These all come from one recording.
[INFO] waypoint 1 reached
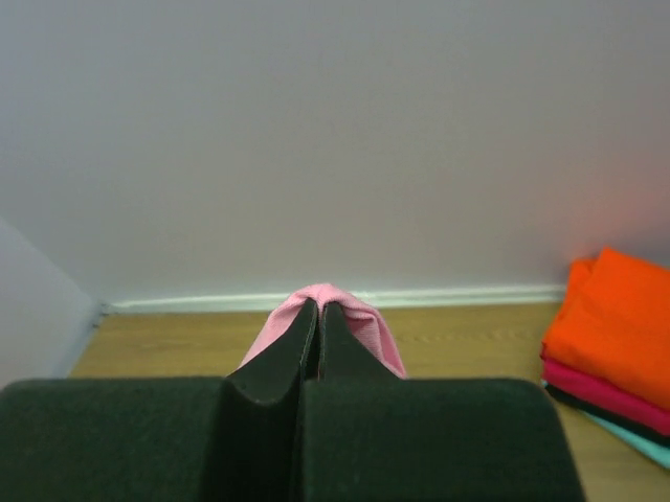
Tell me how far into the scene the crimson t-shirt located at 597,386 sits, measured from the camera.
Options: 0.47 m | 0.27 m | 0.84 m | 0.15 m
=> 0.47 m
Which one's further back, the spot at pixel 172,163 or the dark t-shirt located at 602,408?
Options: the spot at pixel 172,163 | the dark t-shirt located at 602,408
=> the spot at pixel 172,163
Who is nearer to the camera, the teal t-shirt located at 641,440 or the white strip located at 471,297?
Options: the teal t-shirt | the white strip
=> the teal t-shirt
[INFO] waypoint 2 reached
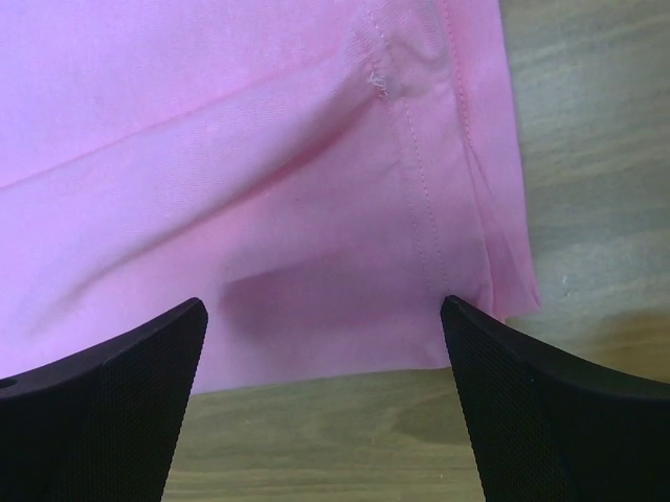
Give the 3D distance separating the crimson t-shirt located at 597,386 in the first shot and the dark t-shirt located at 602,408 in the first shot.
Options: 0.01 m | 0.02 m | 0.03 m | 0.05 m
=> 0.03 m
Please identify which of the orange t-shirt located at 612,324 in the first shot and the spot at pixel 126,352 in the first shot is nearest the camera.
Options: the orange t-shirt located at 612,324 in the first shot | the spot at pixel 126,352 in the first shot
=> the orange t-shirt located at 612,324 in the first shot
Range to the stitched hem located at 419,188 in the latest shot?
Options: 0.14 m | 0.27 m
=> 0.14 m
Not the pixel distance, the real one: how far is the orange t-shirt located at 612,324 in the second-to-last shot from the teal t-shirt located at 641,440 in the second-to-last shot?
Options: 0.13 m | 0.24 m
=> 0.13 m
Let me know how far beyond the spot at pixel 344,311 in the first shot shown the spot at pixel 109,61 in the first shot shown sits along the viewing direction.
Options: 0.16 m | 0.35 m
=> 0.35 m
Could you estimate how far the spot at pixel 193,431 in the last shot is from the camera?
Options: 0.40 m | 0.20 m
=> 0.20 m
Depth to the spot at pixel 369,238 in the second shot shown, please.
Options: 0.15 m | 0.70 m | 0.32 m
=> 0.15 m
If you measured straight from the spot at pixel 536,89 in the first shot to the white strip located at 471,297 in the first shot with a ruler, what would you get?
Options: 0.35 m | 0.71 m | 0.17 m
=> 0.35 m
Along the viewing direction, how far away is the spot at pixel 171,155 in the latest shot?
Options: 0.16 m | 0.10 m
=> 0.16 m
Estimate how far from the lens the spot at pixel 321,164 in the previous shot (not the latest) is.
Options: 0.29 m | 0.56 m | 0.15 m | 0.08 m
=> 0.56 m
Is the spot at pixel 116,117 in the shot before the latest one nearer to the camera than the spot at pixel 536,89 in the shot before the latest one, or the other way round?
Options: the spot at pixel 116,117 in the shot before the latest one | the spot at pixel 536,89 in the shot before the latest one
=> the spot at pixel 536,89 in the shot before the latest one
